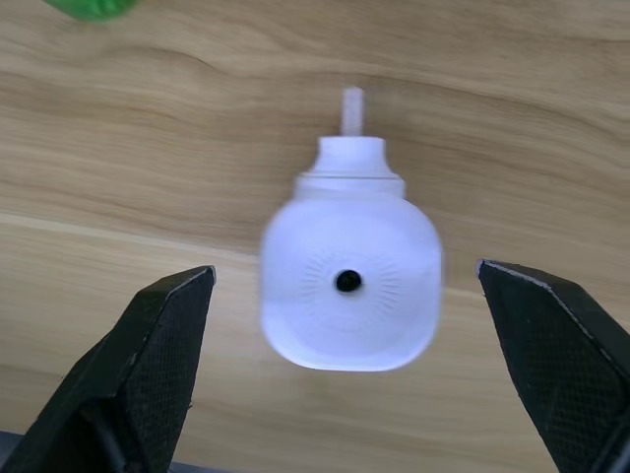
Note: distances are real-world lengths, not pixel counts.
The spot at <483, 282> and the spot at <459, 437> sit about 9.9 cm from each other.
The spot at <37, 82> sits 14.1 cm from the camera.
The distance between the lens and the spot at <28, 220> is 15.7 cm.
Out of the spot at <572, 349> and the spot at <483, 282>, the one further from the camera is the spot at <483, 282>.
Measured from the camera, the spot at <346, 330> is 10.3 cm away.
